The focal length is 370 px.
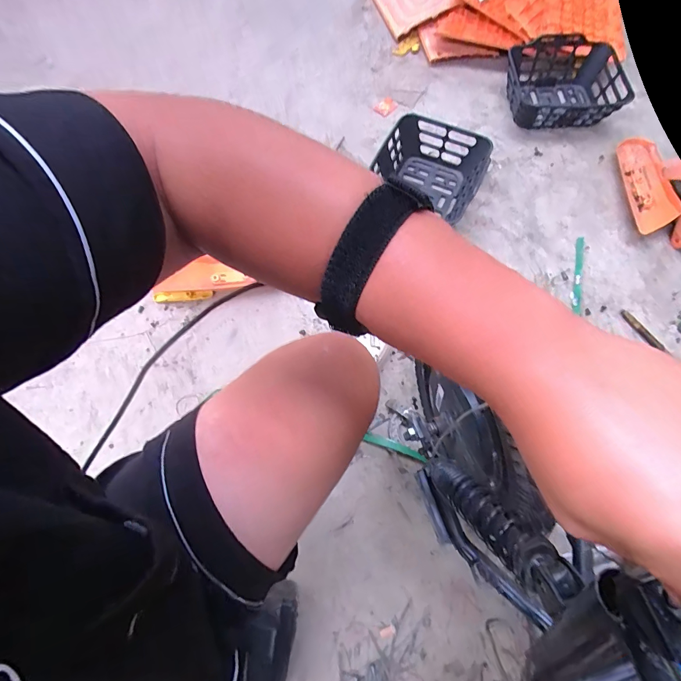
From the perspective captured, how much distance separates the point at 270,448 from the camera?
1.046 feet

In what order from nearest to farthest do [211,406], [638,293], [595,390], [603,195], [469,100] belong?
1. [595,390]
2. [211,406]
3. [638,293]
4. [603,195]
5. [469,100]

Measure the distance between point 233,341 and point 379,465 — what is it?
0.439 metres

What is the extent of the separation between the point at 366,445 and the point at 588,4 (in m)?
1.729

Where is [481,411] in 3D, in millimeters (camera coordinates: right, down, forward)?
(208, 105, 543)

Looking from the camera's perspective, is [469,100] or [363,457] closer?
[363,457]

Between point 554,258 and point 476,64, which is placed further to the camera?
point 476,64

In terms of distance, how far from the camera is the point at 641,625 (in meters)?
0.200

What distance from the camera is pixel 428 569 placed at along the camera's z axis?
2.437ft

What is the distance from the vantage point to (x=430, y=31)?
129.4cm

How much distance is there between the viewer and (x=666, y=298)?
0.952 metres

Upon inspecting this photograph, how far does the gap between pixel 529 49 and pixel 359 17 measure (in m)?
0.652

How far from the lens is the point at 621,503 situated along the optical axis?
0.439ft

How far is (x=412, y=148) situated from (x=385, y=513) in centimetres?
100.2

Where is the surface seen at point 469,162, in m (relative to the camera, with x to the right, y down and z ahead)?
(0.374, -0.516, 1.050)

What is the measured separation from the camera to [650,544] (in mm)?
127

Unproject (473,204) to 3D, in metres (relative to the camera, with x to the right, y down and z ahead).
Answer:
(0.385, -0.394, 1.050)

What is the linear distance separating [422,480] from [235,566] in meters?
0.302

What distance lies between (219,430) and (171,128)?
235 mm

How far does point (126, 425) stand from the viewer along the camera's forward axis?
85.7 centimetres

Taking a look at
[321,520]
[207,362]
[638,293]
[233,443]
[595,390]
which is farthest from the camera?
[638,293]

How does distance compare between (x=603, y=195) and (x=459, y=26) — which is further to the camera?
(x=459, y=26)

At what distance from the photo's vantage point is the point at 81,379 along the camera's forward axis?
2.935 ft
